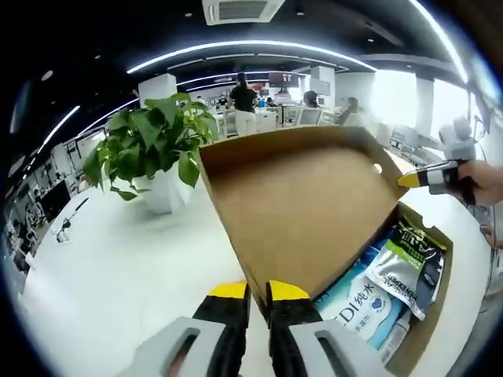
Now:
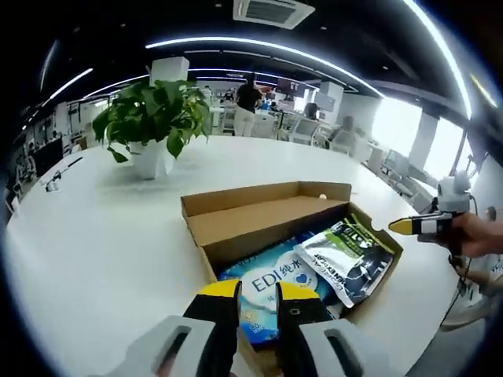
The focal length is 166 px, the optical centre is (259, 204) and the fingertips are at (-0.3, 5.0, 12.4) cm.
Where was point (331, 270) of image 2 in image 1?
[402, 287]
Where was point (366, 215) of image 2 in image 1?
[417, 213]
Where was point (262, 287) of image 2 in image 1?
[341, 325]
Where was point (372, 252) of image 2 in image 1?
[430, 254]
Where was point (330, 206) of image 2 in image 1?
[387, 214]
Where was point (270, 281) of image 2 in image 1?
[349, 316]
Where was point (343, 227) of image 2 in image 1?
[401, 234]
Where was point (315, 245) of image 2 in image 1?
[383, 263]
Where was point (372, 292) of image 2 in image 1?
[437, 297]
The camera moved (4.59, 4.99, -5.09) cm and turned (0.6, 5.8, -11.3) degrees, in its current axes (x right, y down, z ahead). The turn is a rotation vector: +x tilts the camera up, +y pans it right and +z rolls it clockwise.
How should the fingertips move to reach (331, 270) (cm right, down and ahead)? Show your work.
Same point in image 1: (402, 287)
Lens distortion: too large to triangulate
Estimated depth ≈ 19.3 cm
Right of the camera ≈ 9.6 cm
Down from the camera ≈ 8.9 cm
Offset = (right, down, depth) - fingertips = (9.6, 8.9, 19.3) - (-0.3, 5.0, 12.4) = (9.9, 3.9, 6.9) cm
Between the fingers? no
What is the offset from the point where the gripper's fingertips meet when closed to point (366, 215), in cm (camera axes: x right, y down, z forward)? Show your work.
Same point in image 1: (417, 213)
Lens distortion: too large to triangulate
Estimated depth ≈ 27.0 cm
Right of the camera ≈ 20.7 cm
Down from the camera ≈ 2.2 cm
Offset = (right, down, depth) - fingertips = (20.7, 2.2, 27.0) - (-0.3, 5.0, 12.4) = (21.0, -2.8, 14.6) cm
Between the fingers? no
